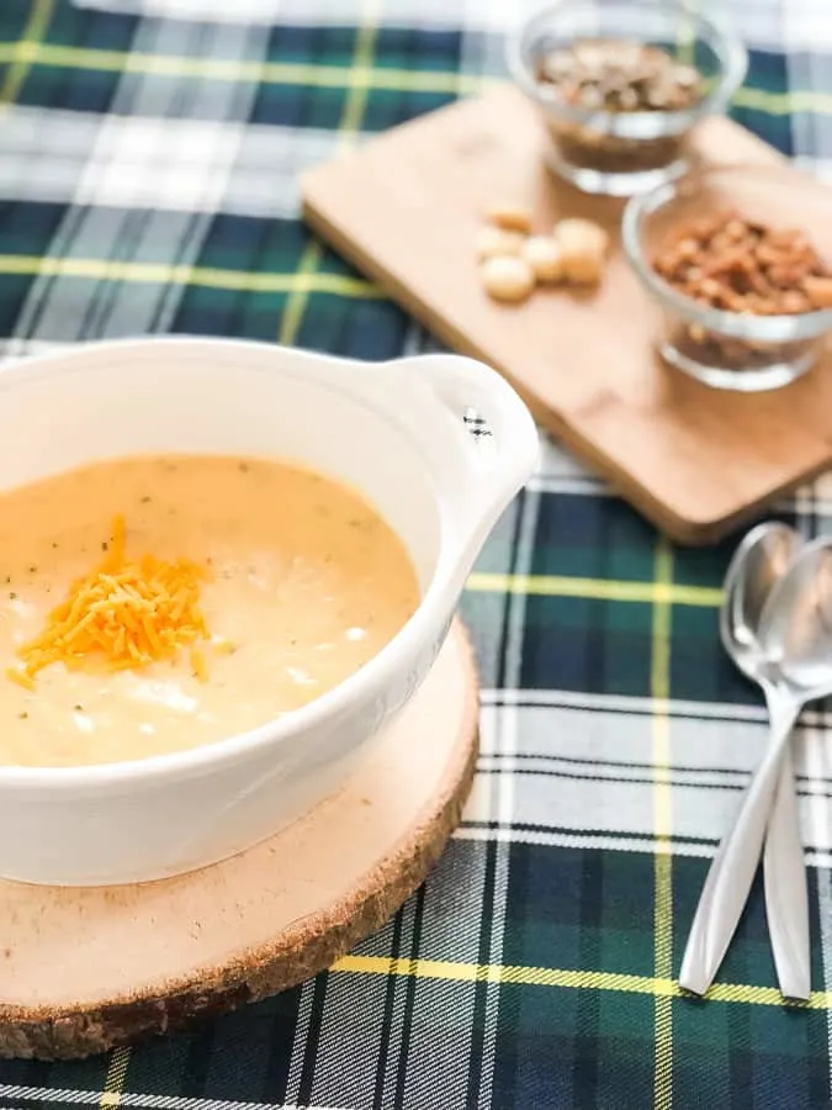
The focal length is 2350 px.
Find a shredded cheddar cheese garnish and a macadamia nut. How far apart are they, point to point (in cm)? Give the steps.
Shredded cheddar cheese garnish: pixel (122, 616), depth ≈ 58.5 cm
Macadamia nut: pixel (582, 249), depth ≈ 77.6 cm
Difference in the image plane ≈ 17.3 cm
Depth difference = 77.6 − 58.5 = 19.1 cm
Straight-line distance = √(difference in the image plane² + depth difference²) = √(17.3² + 19.1²) = 25.8 cm
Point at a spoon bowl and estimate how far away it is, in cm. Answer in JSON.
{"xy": [754, 592], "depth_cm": 67.6}
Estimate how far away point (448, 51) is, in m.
0.91
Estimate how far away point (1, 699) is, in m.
0.58
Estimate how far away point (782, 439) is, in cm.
72.6
